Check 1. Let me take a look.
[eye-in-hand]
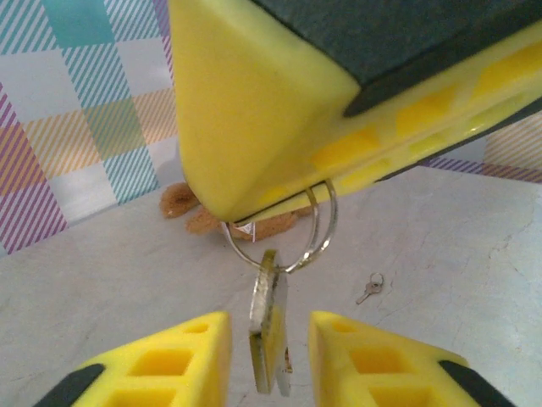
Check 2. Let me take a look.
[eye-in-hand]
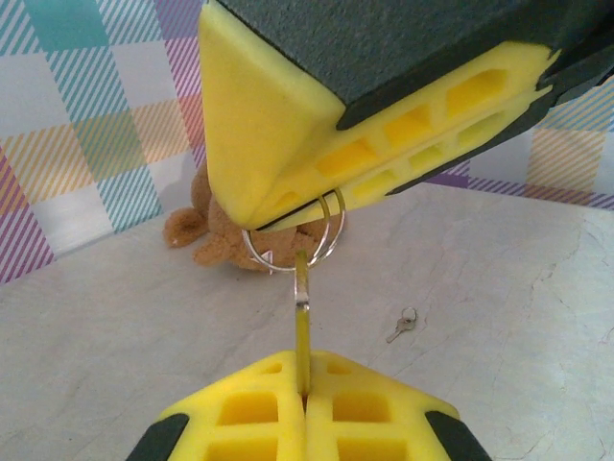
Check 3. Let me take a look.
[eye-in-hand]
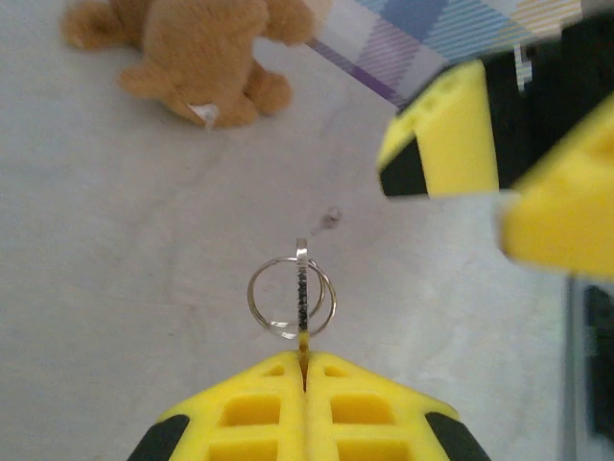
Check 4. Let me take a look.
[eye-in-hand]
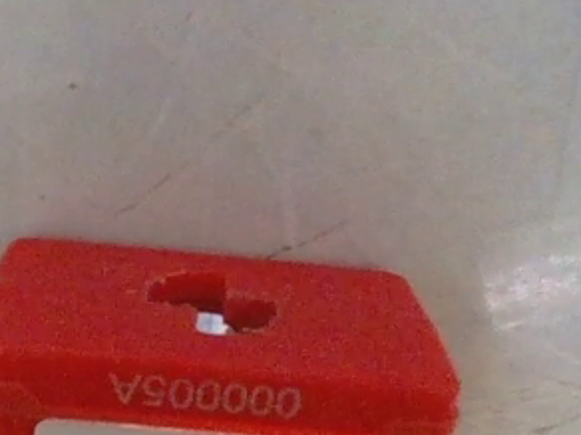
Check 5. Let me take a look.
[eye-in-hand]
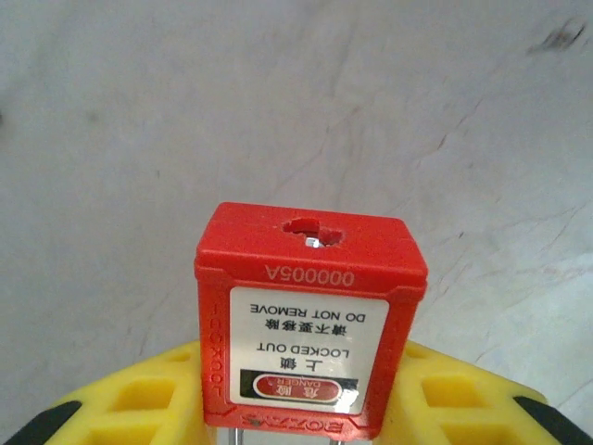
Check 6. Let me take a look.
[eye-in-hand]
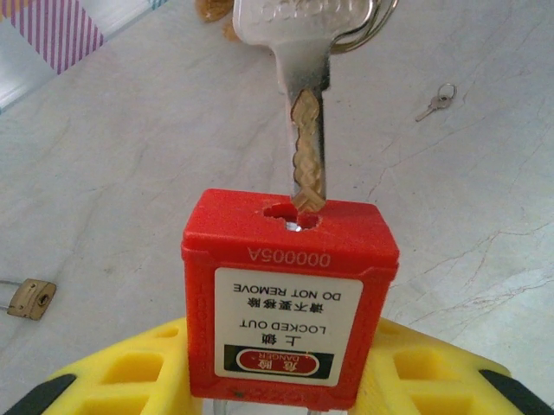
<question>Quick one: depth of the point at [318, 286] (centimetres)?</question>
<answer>6.0 cm</answer>
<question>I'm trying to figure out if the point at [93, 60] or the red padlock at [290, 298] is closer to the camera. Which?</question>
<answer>the red padlock at [290, 298]</answer>
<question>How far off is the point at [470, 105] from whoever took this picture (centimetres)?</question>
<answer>27.2 cm</answer>
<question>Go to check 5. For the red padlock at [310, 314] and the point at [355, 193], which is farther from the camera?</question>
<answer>the point at [355, 193]</answer>
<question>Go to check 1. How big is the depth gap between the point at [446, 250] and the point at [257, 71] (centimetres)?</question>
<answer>32.6 cm</answer>
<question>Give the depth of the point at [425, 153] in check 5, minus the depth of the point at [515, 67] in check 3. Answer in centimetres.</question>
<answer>6.0 cm</answer>
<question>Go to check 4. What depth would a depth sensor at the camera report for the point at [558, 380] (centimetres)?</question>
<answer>8.5 cm</answer>
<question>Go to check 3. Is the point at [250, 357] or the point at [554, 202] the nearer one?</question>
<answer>the point at [554, 202]</answer>
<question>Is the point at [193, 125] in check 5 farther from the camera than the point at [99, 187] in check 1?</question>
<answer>nope</answer>
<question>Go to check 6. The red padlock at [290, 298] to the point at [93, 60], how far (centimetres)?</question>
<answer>53.5 cm</answer>
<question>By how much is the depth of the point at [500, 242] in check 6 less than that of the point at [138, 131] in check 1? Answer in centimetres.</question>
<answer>39.0 cm</answer>
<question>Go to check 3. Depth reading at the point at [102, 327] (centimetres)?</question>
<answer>22.7 cm</answer>
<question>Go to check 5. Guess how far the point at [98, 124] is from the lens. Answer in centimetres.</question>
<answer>20.3 cm</answer>
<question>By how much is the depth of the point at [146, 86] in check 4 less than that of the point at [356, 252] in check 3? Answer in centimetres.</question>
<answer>28.1 cm</answer>
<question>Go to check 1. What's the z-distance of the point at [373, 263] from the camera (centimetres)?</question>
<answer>36.0 cm</answer>
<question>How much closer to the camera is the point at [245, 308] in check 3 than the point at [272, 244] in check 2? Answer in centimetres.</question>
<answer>12.9 cm</answer>
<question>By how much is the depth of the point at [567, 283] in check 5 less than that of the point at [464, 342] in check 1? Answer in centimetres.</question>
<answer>6.8 cm</answer>
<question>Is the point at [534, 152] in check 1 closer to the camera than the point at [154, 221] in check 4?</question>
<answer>nope</answer>
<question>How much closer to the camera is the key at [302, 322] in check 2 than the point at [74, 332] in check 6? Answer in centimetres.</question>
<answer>17.8 cm</answer>
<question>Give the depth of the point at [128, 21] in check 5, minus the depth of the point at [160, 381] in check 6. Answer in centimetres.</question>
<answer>16.7 cm</answer>
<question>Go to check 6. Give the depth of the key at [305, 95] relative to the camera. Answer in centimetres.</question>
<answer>6.2 cm</answer>
